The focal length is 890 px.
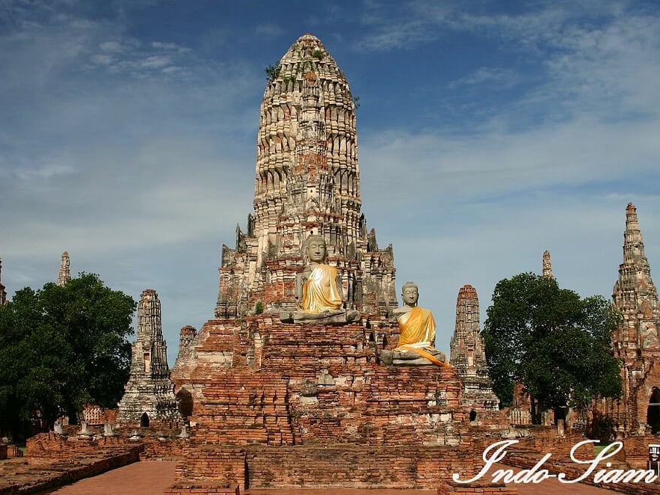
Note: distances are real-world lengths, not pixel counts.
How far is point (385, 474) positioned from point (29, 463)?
34.8ft

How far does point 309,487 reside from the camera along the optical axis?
1538cm

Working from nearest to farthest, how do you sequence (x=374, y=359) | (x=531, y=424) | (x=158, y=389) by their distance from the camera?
(x=374, y=359), (x=158, y=389), (x=531, y=424)

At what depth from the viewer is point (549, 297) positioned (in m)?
43.5

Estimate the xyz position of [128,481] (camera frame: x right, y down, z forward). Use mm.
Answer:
(-4187, 4861, 18355)

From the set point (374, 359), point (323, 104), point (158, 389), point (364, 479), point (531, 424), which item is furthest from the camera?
point (323, 104)

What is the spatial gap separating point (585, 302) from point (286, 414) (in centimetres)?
2948

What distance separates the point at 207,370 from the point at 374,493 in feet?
81.3

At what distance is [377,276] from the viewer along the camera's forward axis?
5076 centimetres

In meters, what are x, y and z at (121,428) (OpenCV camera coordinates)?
(-6.98, 6.07, 29.62)

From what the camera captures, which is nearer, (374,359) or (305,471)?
(305,471)

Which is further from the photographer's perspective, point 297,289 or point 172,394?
point 172,394

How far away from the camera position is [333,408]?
18.0 m

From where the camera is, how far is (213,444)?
631 inches

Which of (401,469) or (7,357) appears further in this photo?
(7,357)

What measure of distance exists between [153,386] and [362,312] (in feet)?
38.0

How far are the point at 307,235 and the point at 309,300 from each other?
2164 centimetres

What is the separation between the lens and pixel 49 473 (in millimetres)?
17276

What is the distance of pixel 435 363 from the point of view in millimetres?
19343

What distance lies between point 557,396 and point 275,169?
21.4 meters

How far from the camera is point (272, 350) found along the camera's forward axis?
19017 millimetres

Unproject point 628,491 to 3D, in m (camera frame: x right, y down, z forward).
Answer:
(5.59, 4.57, 16.70)

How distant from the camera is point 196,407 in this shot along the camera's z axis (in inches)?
1459
